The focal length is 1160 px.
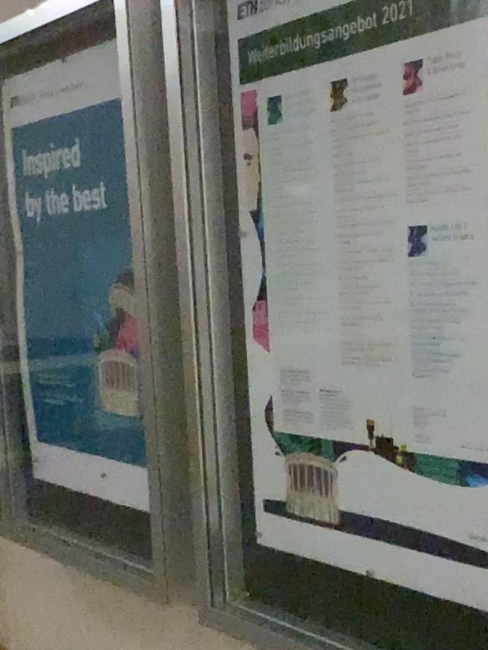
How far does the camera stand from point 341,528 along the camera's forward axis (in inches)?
89.5

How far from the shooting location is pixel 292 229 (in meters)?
2.36

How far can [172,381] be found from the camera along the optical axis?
267 centimetres

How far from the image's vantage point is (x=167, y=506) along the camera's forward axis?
2.69m

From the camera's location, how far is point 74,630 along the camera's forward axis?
3.56 metres

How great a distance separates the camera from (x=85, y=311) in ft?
10.5

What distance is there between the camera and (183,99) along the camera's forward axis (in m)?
2.61

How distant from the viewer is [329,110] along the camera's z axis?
2.22 metres

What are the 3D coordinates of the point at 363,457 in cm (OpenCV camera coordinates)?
(23, 26, 222)

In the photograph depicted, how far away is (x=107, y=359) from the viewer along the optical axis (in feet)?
9.50

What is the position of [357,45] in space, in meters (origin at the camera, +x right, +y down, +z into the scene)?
(0.21, -0.51, 2.15)
